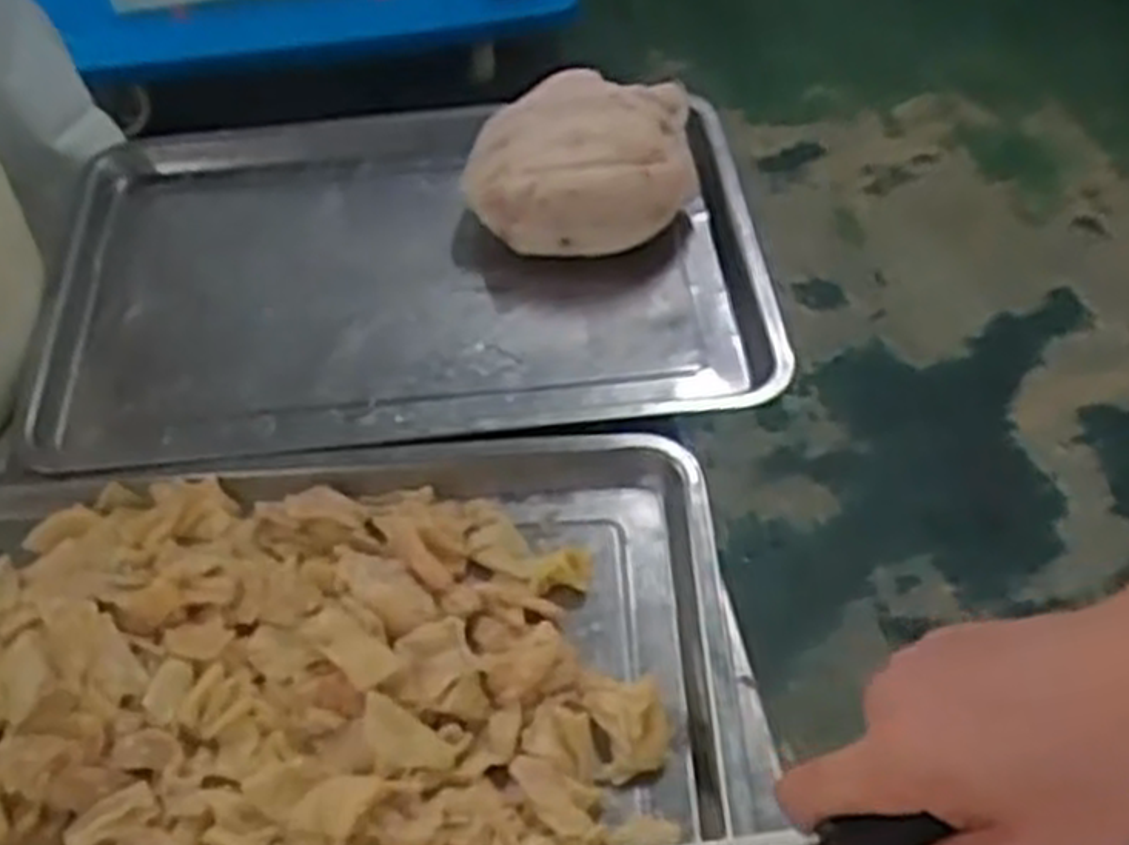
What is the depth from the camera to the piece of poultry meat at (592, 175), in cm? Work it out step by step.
Opposite edges: (460, 180), (698, 180)
Actual size parallel to the image plane: about 17.8 cm
Apparent size = 698 - 460 = 238 px
Focal length: about 1230 px
Distance = focal length * actual size / apparent size = 1230 * 17.8 / 238 = 92.0 cm
